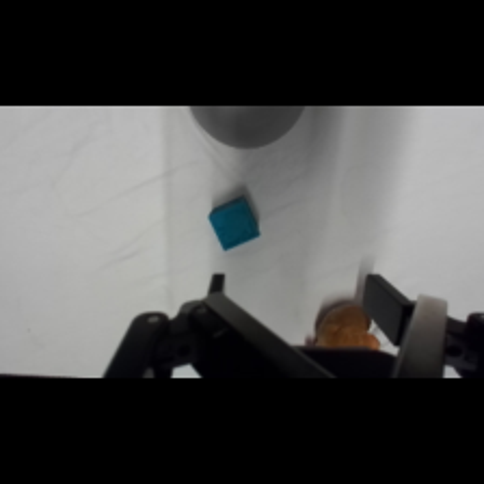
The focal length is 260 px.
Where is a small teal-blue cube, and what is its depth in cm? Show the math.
Pixel: (234, 223)
Edges: (215, 233), (254, 213)
Span in pixels = sqrt((254 - 215)**2 + (233 - 213)**2) = 44 px
Actual span ~ 6.1 cm
Depth = focal length * actual span / span in pixels = 260 * 6.1 / 44 = 36.0 cm
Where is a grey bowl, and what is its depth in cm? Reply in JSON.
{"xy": [247, 122], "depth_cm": 36.2}
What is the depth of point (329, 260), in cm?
42.3
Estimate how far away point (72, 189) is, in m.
0.394
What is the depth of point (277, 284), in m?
0.435
